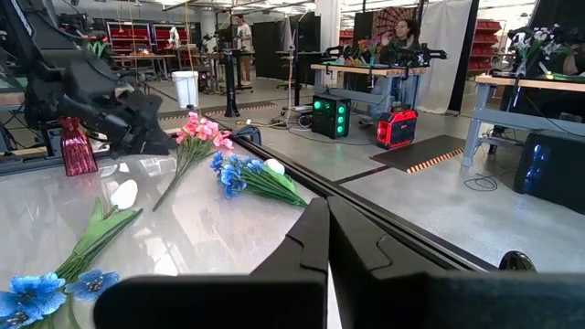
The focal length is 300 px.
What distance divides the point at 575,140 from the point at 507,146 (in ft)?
2.549

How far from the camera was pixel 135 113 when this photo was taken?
530 millimetres

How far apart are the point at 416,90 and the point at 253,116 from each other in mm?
2424

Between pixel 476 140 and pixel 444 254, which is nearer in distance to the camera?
pixel 444 254

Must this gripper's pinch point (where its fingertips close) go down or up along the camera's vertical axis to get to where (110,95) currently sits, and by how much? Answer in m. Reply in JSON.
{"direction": "up", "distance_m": 0.132}

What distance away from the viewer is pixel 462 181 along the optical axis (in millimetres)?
2537

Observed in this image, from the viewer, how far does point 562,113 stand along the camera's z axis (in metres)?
2.349

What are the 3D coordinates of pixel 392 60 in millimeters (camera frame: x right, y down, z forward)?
(1152, -1175, 3370)

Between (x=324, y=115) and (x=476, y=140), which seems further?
(x=324, y=115)

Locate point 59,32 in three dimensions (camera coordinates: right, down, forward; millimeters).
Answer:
(-400, -226, 505)

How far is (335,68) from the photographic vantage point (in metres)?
3.618

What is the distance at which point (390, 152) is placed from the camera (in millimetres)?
3230

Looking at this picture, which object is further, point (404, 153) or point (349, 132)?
point (349, 132)

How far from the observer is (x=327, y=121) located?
3755 mm

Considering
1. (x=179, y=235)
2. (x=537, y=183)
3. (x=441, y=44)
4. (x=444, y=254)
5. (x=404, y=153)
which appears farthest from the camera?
(x=441, y=44)

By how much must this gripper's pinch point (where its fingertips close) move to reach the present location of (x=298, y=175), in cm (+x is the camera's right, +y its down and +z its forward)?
(0.2, 0.4, 43.1)

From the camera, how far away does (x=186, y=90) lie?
537.9 centimetres

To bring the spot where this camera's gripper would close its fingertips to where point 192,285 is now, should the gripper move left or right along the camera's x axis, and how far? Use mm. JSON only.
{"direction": "left", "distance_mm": 22}

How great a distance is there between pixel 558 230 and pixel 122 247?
242.7 centimetres

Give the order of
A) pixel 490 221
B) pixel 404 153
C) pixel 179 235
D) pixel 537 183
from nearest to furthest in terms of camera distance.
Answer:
1. pixel 179 235
2. pixel 490 221
3. pixel 537 183
4. pixel 404 153

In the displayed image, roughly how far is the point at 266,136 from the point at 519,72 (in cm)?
265.0

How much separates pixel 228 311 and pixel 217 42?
565.6 cm

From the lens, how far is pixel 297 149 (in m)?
3.364

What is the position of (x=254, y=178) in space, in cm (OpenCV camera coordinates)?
(-6.3, 2.5, 50.1)

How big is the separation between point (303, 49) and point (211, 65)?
188.5 cm

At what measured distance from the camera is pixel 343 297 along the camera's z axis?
7.8 cm

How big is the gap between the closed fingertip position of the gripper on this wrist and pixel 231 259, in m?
0.268
